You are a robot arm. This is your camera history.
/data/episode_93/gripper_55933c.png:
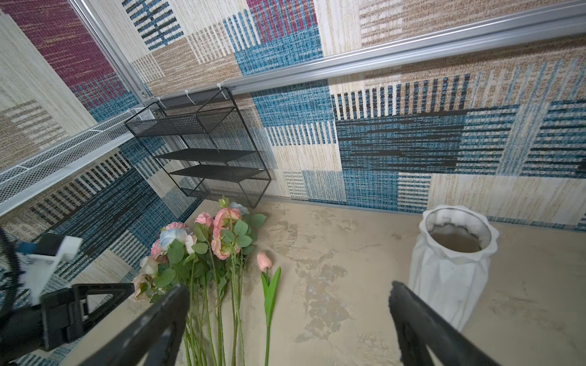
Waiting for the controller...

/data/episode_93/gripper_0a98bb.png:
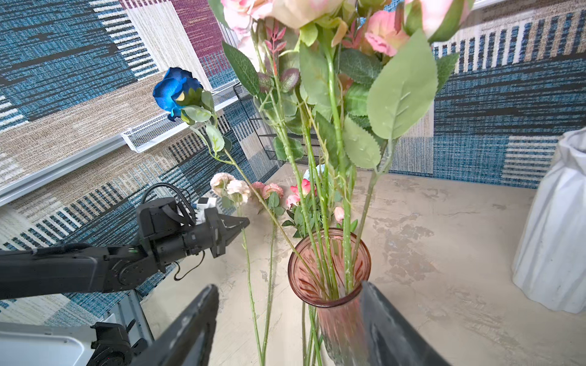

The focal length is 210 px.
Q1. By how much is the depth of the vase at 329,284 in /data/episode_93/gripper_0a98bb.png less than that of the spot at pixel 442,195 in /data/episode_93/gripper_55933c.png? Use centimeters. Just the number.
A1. 23.3

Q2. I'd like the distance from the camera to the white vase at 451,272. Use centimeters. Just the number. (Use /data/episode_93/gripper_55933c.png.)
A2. 23.2

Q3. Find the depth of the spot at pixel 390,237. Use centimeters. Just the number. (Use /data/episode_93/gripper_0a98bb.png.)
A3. 49.0

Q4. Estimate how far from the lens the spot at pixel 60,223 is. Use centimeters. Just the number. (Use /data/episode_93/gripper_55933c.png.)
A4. 56.5

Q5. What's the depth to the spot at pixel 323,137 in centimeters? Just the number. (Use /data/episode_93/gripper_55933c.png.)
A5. 55.1

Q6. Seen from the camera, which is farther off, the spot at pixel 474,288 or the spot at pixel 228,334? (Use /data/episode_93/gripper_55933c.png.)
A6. spot at pixel 228,334

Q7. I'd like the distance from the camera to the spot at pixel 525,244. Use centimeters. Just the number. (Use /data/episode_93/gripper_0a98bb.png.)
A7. 30.2

